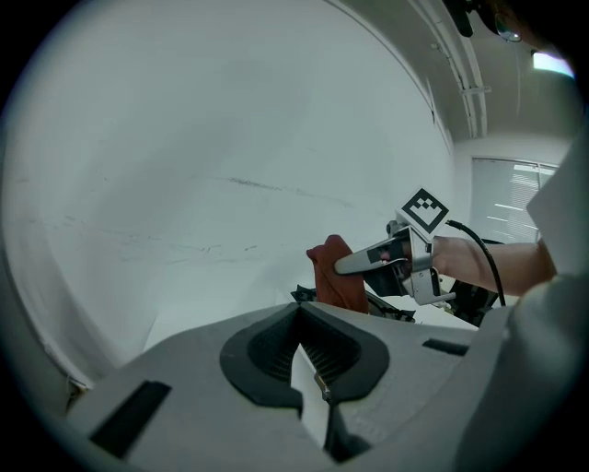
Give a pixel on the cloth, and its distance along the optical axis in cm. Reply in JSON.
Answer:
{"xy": [333, 277], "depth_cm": 21.9}

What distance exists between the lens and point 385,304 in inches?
11.12

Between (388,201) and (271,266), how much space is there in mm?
494

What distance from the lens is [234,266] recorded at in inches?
11.16

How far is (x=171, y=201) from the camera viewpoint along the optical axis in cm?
20.5

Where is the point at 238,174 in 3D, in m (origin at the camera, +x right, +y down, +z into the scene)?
(-0.112, -0.120, 0.249)

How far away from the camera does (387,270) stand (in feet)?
0.665

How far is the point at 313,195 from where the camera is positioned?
1.080ft

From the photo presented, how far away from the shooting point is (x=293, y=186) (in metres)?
0.303

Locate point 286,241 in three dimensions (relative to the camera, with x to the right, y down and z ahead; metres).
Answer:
(-0.022, 0.013, 0.325)

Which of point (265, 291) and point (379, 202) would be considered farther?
point (379, 202)

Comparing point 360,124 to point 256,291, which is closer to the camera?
point 256,291

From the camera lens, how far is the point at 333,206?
36.2 centimetres

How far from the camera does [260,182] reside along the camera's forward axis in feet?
0.887

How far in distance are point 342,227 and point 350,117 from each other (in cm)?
33.6

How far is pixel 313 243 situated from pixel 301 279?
0.339 ft

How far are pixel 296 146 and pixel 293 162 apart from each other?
0.041 m

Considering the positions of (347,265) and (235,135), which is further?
(235,135)
